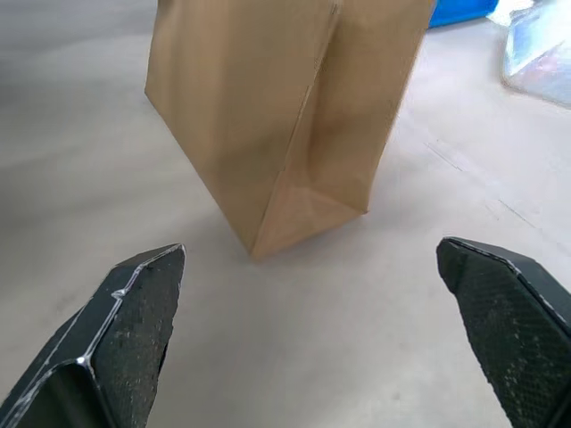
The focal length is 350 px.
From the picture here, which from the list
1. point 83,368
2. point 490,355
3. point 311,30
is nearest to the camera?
point 83,368

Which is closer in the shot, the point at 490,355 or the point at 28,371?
the point at 28,371

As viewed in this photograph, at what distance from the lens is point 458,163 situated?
289mm

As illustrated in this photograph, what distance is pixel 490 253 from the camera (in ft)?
0.263

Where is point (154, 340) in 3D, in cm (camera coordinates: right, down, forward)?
(-2.8, 2.9, 7.9)

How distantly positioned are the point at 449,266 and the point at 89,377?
90 mm

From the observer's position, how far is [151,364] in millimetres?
76

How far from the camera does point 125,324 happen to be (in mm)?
66

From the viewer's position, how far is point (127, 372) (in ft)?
0.217

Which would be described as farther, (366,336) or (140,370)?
(366,336)

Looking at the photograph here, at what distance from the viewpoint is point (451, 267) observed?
0.097m

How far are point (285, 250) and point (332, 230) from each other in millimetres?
34

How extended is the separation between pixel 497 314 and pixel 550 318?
0.015 metres

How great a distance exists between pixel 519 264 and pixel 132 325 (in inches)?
3.16

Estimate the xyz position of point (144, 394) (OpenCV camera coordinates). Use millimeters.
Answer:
(-28, 38, 73)

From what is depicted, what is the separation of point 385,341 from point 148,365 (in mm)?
131

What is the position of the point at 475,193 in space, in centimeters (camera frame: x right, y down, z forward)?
(15.1, -1.6, 27.0)

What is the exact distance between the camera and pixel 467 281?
89mm

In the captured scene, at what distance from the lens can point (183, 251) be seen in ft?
0.340

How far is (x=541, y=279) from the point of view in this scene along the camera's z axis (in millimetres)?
68

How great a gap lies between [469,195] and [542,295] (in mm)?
227

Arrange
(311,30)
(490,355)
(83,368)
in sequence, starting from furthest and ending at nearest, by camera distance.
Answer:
(311,30) → (490,355) → (83,368)
